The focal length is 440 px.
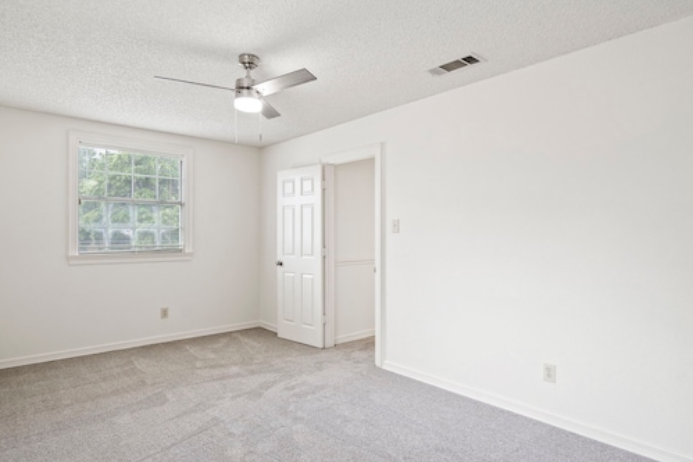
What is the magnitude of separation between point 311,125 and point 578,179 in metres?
2.78

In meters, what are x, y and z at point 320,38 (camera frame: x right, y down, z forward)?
(-0.16, -1.16, 2.67)

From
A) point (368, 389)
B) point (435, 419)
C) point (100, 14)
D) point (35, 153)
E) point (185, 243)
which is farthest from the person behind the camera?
point (185, 243)

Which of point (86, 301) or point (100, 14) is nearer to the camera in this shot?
point (100, 14)

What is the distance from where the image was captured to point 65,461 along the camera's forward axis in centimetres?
246

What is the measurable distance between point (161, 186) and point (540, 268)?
4.18 m

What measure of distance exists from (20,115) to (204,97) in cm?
193

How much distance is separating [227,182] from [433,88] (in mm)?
3140

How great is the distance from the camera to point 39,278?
4340mm

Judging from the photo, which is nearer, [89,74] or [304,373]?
[89,74]

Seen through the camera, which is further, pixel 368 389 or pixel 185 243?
pixel 185 243

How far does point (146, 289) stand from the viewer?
5.02m

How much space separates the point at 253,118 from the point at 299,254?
161 centimetres

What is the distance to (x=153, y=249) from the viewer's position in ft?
16.8

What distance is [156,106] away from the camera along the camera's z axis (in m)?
4.05

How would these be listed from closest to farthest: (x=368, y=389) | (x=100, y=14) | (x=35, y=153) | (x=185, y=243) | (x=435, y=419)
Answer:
(x=100, y=14) → (x=435, y=419) → (x=368, y=389) → (x=35, y=153) → (x=185, y=243)

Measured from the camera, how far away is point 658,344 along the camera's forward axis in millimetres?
2485

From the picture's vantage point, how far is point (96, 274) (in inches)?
184

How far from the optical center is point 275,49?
9.18 ft

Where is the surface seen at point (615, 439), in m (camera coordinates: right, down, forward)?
(1.61, 1.25, 2.62)

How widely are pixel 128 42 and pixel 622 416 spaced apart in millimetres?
3751

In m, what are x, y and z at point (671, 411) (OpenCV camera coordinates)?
(1.80, 1.00, 2.43)

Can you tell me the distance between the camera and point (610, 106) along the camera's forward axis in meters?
2.68
